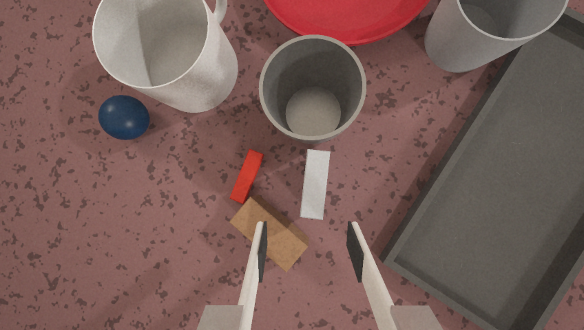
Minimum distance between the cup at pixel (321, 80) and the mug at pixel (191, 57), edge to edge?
46 millimeters
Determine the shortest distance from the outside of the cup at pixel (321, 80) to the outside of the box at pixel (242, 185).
32 millimeters
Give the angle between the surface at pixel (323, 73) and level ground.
83 deg
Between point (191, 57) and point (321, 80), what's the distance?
133 millimeters
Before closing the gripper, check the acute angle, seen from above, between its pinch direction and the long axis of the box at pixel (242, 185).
68 deg
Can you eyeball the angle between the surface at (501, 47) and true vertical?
2 deg
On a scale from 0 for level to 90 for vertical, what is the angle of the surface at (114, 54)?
90 deg
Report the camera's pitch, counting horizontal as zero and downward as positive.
84 deg
